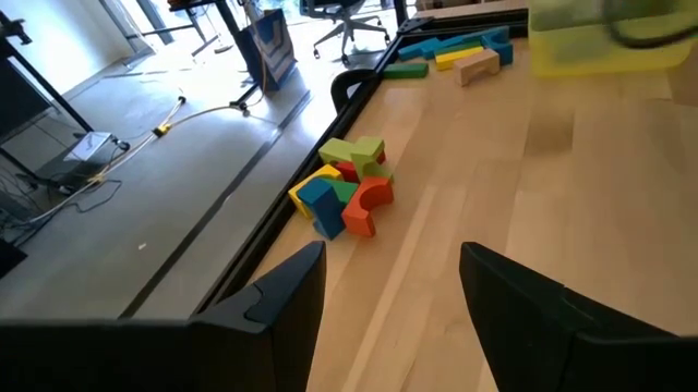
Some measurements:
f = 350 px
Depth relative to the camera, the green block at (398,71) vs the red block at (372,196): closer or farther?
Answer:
farther
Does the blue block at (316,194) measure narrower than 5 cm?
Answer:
yes
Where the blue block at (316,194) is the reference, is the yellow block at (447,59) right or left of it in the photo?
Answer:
right
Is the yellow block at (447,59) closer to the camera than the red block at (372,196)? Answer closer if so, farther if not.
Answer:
farther
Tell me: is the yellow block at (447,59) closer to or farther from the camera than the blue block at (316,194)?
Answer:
farther
